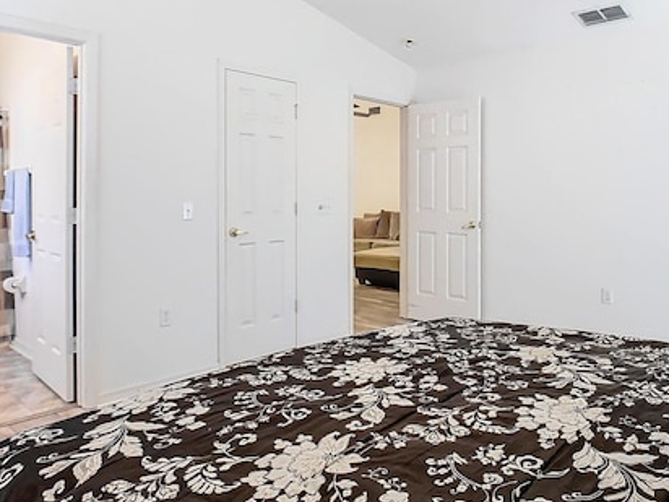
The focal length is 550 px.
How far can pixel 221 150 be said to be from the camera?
368 cm

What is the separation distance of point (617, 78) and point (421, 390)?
11.3ft

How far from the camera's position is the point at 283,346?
13.6 ft

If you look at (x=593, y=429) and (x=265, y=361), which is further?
(x=265, y=361)

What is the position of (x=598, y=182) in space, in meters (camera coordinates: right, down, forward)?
(2.00, -0.52, 4.00)

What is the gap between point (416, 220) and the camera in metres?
5.13

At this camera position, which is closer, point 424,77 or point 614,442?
point 614,442

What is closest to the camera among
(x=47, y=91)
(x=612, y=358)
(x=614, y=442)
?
(x=614, y=442)

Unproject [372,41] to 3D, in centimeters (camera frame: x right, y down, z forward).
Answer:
(33, -179, 456)

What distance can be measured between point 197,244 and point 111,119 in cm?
91

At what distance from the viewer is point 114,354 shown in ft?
10.9

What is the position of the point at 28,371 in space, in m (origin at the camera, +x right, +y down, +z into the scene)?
(-2.09, 0.81, 4.04)

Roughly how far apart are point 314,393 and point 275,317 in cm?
265

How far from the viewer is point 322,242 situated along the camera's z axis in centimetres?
437

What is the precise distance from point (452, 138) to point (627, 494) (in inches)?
163

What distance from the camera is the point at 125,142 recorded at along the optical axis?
3262 mm

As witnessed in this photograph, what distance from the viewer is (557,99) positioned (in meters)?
4.16

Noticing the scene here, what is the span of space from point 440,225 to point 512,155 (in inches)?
35.6

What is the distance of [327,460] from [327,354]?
2.41 feet

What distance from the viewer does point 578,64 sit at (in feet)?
13.2

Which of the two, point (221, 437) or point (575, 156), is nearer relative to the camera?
point (221, 437)

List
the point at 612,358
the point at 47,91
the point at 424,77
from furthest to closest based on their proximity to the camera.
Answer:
the point at 424,77, the point at 47,91, the point at 612,358

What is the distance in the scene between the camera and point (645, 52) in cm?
369
